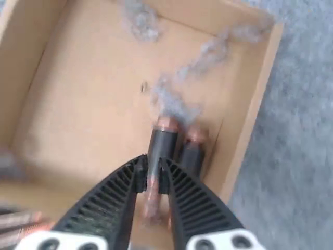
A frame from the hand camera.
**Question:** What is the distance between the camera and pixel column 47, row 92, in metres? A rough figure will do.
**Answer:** The camera is 0.20 m from pixel column 47, row 92.

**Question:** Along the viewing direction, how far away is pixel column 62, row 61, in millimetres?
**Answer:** That's 201 mm.

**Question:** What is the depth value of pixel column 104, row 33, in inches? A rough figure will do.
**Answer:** Maybe 8 in.

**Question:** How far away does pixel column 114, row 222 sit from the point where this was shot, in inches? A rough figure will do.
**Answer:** About 3 in.

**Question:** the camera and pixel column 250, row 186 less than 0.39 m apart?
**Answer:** Yes.

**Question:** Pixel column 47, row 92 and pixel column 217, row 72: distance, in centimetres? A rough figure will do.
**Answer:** ~15 cm

